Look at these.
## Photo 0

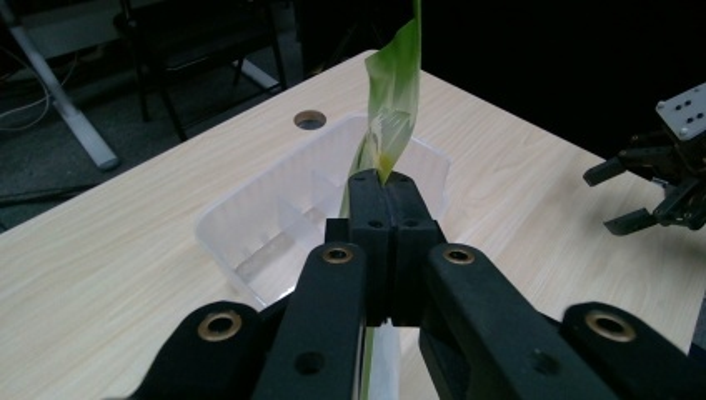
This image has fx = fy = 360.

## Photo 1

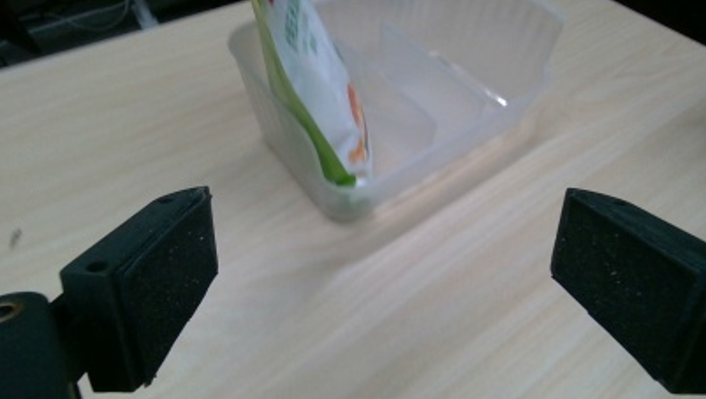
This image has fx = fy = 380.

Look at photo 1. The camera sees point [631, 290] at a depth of 7.3 centimetres.
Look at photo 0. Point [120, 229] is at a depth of 41.0 centimetres.
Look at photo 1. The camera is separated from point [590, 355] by 23.6 centimetres.
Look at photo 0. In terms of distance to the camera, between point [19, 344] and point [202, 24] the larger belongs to point [202, 24].
